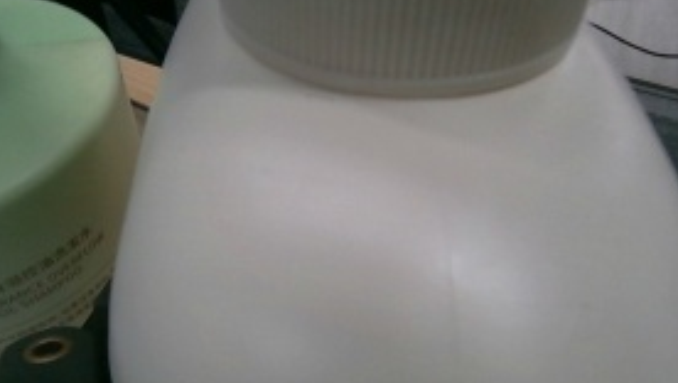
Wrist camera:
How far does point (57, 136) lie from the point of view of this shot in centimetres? 9.5 cm.
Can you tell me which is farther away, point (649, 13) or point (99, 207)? Point (649, 13).
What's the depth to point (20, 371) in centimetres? 7.1 cm.
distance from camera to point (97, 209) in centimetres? 10.6 cm.
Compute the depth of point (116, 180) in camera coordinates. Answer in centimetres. 11.0 cm.
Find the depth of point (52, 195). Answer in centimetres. 9.4 cm.
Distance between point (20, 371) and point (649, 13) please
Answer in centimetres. 200.3 cm.
